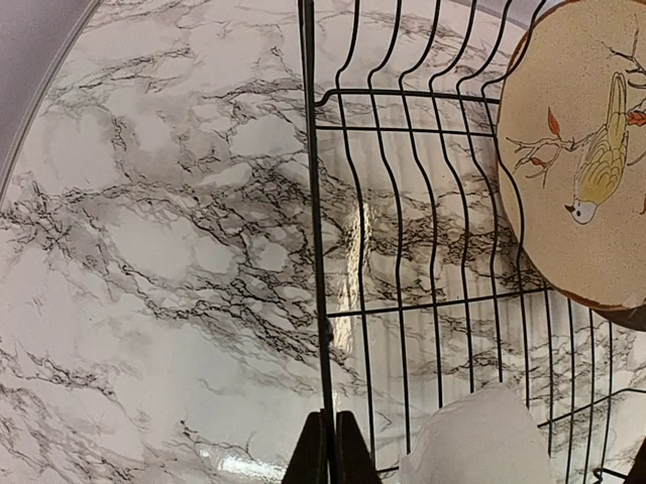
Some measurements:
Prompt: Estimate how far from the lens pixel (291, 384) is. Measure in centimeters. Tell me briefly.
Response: Along the camera's viewing axis, pixel (291, 384) is 23.3 cm out.

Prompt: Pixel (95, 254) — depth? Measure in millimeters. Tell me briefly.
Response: In this image, the depth of pixel (95, 254) is roughly 236 mm.

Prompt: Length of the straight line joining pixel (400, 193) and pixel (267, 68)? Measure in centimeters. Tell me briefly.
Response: The direct distance between pixel (400, 193) and pixel (267, 68) works out to 16.4 cm.

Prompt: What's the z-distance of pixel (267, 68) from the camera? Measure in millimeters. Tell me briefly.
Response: The distance between the lens and pixel (267, 68) is 276 mm.

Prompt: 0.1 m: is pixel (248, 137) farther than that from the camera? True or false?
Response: True

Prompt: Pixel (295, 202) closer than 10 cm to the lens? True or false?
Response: False

